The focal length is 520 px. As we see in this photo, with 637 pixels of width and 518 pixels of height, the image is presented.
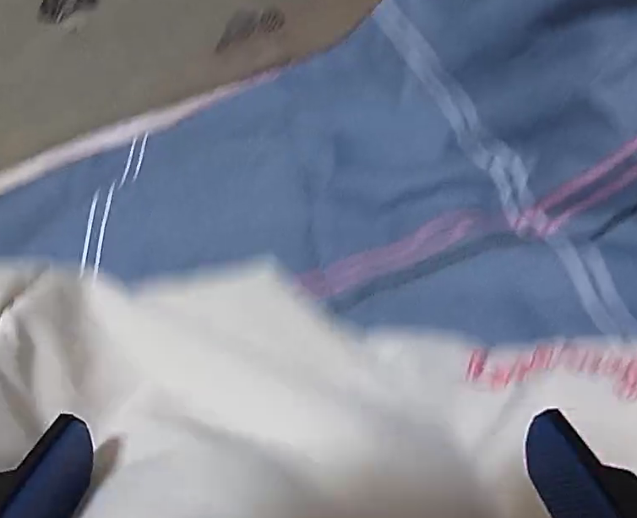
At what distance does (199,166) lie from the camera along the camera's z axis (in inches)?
17.25

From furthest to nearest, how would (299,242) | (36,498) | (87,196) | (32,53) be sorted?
(32,53) → (87,196) → (299,242) → (36,498)

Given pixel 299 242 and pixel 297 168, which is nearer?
pixel 299 242

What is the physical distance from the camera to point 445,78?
1.295 ft

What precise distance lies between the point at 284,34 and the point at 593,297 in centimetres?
56.2

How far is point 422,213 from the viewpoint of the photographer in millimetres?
324

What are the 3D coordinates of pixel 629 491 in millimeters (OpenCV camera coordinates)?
(55, 40, 72)

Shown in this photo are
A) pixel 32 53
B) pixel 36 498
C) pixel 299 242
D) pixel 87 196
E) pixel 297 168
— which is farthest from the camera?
pixel 32 53

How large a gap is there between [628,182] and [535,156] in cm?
6.7

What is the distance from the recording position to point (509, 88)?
0.331 metres

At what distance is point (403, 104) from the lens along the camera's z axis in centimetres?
41.9

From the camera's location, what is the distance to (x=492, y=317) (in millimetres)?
244

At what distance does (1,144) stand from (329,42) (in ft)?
1.634

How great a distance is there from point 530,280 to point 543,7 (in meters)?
0.187

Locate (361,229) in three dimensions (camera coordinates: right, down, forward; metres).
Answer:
(0.027, -0.019, 0.330)

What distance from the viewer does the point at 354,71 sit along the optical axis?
1.531 ft

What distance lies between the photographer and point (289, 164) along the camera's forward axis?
405 mm

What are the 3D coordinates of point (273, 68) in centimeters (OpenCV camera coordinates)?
(-6.2, -26.5, 68.7)

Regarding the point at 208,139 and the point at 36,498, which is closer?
the point at 36,498

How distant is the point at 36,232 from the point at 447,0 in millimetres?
415

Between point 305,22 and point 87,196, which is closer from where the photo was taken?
point 87,196

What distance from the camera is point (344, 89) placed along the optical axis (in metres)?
0.462

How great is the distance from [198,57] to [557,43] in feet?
1.635
